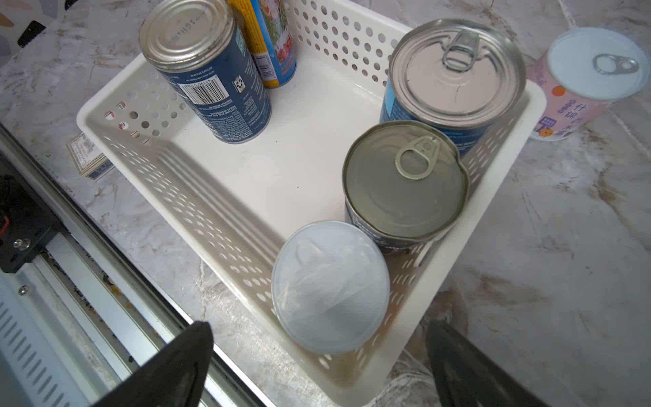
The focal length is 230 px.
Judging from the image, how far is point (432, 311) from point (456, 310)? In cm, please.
The distance is about 2.1 cm.
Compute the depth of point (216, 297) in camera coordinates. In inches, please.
Close to 9.3 in.
